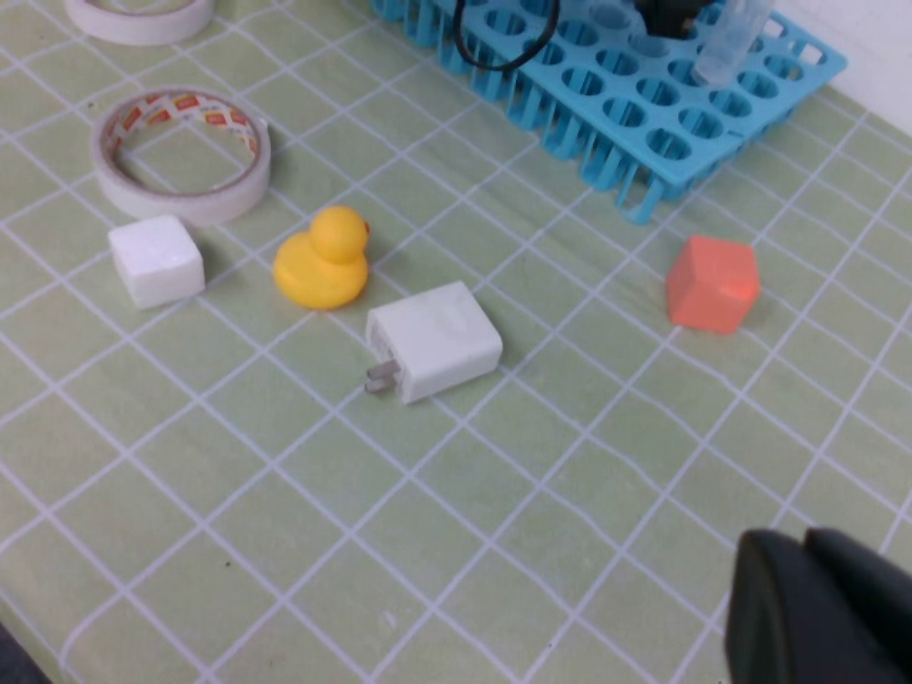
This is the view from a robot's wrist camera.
- Which one is less deep in the scene, the rack located at (670, 134) or the white cube located at (156, 258)?
- the white cube
- Quick one: is the white cube located at (156, 258) under 2 centimetres wide? Return a boolean.
- false
- Calculate the distance from the white cube located at (156, 258) to the rack located at (670, 134). Measure in cm.
- ~29.8 centimetres
